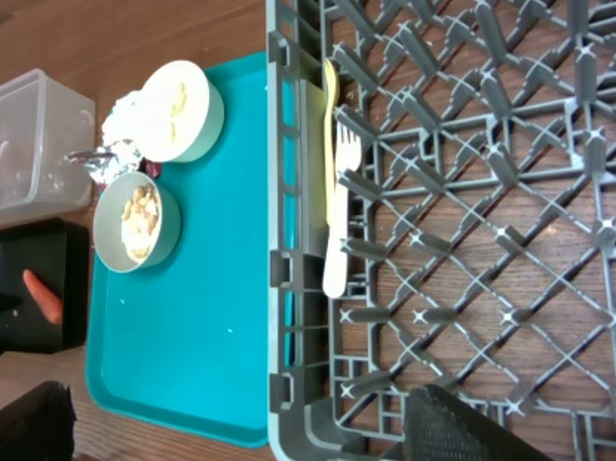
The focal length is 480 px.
Question: Report the depth value at the surface at column 245, row 303.
Answer: Estimated at 503 mm.

Question: How far off is the surface at column 54, row 263 from the surface at column 6, row 214?
Answer: They're about 98 mm apart.

Question: Report the depth value at the surface at column 54, row 263.
Answer: I'd estimate 672 mm.

